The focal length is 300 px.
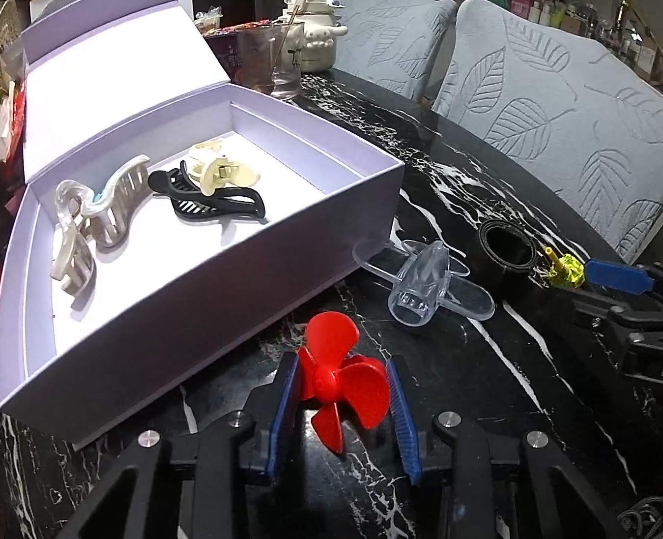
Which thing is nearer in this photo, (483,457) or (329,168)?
(483,457)

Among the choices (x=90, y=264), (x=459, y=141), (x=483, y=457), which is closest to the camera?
(x=483, y=457)

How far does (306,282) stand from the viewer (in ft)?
0.478

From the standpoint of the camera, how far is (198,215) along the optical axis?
0.618ft

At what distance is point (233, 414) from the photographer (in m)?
0.078

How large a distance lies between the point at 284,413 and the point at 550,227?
0.820 ft

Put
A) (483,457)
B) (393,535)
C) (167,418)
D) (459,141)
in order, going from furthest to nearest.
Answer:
(459,141), (167,418), (393,535), (483,457)

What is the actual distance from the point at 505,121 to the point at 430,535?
48.7cm

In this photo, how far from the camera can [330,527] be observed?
3.44 inches

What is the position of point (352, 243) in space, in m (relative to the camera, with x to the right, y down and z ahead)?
(0.011, -0.013, 0.152)

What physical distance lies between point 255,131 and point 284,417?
242 millimetres

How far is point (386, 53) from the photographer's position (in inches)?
23.13

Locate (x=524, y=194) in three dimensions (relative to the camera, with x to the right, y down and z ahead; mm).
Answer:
(181, -74, 237)

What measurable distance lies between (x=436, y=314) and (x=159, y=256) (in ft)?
0.561

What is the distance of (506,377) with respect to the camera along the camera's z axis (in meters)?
0.129

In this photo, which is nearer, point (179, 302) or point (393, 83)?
point (179, 302)

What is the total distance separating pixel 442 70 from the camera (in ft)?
1.768

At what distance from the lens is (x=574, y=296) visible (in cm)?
12.2

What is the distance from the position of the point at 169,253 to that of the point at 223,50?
32.7 centimetres

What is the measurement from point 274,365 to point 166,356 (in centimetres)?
5.1

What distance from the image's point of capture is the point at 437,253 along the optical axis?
0.509 feet

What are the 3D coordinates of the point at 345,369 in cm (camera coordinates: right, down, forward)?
(0.5, 3.6, 10.7)

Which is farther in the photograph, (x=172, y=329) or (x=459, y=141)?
(x=459, y=141)
